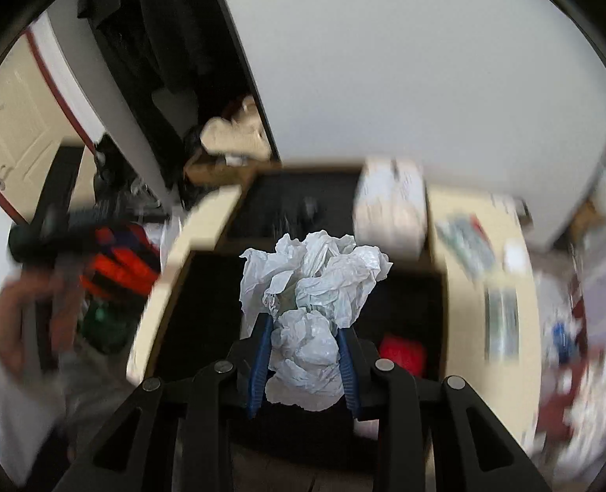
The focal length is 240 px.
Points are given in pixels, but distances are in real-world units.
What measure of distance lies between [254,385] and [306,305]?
58mm

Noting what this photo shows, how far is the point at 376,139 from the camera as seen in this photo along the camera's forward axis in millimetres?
411

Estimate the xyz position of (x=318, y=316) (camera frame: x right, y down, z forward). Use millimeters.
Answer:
(8, 34, 114)

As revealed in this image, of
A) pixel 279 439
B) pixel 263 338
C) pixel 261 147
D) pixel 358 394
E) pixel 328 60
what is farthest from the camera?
pixel 261 147

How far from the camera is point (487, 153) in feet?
1.087

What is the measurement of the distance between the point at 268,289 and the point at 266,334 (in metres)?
0.032

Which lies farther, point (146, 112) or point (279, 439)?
point (146, 112)

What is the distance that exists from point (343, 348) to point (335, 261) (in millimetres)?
53

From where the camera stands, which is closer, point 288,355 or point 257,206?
point 288,355

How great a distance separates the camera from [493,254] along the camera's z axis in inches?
12.21

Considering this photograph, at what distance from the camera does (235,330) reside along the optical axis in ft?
1.118

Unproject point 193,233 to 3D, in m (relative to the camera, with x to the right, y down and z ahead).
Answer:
(-0.244, -0.030, 0.500)

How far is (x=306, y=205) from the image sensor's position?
0.473 m

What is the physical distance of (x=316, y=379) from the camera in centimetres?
10.9

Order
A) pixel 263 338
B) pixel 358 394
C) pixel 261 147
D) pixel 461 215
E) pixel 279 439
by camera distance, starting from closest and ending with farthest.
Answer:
pixel 358 394 < pixel 263 338 < pixel 279 439 < pixel 461 215 < pixel 261 147

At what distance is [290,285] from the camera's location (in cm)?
13.7

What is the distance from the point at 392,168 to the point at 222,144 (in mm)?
503

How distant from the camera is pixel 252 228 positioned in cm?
46.5

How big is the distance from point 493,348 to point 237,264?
1.415ft

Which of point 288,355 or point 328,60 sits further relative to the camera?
point 328,60

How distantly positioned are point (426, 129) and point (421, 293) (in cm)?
28.9

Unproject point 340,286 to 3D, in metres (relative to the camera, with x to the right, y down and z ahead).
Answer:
(0.020, 0.021, 0.123)

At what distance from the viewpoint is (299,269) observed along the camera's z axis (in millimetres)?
140
